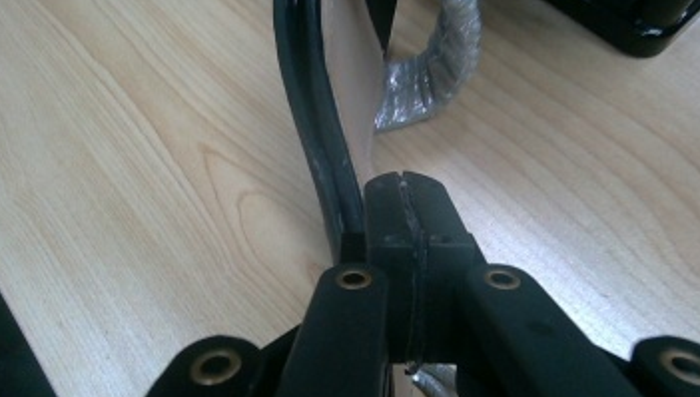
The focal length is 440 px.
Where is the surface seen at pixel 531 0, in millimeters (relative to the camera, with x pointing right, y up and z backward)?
(85, 93, -197)

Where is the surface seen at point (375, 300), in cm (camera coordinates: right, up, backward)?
(0.4, -1.6, -6.7)

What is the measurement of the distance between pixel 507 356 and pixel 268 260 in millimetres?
128

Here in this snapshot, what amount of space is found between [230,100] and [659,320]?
0.19 metres

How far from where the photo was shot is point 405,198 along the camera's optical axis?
0.10 meters

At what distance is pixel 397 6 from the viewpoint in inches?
8.06

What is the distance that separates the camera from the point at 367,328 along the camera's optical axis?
62 mm

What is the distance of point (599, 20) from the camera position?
0.18 meters

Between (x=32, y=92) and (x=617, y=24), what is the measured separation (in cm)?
27.3

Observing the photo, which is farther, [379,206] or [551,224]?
[551,224]

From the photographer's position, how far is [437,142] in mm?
180

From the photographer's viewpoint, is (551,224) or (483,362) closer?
(483,362)

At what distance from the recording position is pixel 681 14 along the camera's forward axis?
0.17 metres

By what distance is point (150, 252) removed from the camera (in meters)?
0.18

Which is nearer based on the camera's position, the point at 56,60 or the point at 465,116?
the point at 465,116

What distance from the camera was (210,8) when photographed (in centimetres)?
21.9

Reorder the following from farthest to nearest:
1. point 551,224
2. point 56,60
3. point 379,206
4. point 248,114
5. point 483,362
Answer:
1. point 56,60
2. point 248,114
3. point 551,224
4. point 379,206
5. point 483,362

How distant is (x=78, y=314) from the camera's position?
176mm

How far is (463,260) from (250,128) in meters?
0.14

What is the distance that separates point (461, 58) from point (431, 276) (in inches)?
4.05

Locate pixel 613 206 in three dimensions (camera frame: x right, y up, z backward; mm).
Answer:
(101, -3, -163)

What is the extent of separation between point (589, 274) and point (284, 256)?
115 millimetres

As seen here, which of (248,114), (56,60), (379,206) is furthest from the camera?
(56,60)
